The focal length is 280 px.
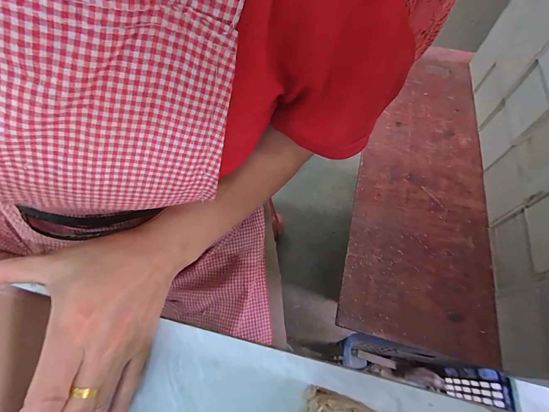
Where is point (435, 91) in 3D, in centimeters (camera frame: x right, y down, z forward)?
(43.1, -30.7, 75.2)

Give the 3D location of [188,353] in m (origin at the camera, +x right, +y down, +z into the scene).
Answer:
(-0.073, 0.125, 0.239)

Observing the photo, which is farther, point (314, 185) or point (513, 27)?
point (314, 185)

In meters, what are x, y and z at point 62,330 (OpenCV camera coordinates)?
(-0.134, 0.079, 0.178)

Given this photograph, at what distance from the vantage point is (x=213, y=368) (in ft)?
0.76

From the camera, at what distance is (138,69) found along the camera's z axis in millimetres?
120

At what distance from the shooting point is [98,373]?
188mm

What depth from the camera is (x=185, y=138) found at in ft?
0.48

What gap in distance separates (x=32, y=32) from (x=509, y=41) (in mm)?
810

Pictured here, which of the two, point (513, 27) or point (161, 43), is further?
point (513, 27)

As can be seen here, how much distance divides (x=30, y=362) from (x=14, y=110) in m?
0.19

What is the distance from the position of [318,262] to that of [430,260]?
51.9cm

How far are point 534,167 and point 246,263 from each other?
0.47 meters

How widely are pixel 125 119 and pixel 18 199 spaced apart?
88 mm

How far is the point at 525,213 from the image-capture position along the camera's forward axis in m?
0.47

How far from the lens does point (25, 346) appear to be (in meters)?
0.21

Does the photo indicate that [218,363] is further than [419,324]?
No

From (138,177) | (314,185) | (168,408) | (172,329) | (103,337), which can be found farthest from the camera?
(314,185)

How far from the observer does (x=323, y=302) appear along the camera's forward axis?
3.001 feet

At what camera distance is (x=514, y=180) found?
505 millimetres

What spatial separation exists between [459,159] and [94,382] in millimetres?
698

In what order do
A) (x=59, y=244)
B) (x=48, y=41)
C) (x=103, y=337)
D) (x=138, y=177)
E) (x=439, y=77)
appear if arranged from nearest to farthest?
(x=48, y=41)
(x=138, y=177)
(x=103, y=337)
(x=59, y=244)
(x=439, y=77)

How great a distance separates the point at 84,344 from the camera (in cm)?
18.2
